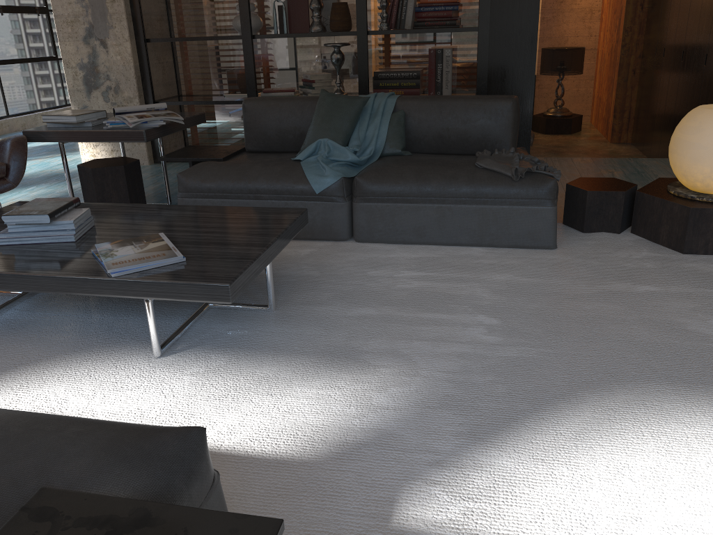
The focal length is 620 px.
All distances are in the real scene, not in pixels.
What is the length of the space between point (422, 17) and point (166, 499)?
15.3 ft

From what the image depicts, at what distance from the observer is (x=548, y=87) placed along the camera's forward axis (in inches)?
388

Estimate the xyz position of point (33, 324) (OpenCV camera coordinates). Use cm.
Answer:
(-128, 22, 245)

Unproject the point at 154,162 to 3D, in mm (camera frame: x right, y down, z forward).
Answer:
(-1806, -939, 5532)

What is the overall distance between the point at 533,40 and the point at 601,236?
6.60 feet

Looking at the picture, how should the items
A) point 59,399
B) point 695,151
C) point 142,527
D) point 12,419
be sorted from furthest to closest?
1. point 695,151
2. point 59,399
3. point 12,419
4. point 142,527

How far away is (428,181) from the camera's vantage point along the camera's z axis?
10.2 feet

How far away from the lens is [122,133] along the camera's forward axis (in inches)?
139

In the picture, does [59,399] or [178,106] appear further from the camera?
[178,106]

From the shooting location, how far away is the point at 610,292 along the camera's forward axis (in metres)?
2.56

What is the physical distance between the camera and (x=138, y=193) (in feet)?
12.7

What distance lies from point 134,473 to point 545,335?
1.59 m

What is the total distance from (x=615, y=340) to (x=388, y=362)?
0.81 meters

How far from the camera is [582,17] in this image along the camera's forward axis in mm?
9397

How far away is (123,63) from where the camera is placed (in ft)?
17.0

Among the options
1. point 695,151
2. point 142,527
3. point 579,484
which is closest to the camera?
point 142,527

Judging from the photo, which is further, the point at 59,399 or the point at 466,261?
the point at 466,261

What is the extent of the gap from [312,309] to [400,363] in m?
0.55

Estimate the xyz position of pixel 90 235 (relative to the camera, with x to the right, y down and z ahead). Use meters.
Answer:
(-1.08, -0.13, 2.51)

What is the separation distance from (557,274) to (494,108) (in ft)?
3.71

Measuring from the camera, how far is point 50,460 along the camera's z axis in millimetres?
1073

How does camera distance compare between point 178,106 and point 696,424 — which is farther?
point 178,106

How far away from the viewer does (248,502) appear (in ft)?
4.90
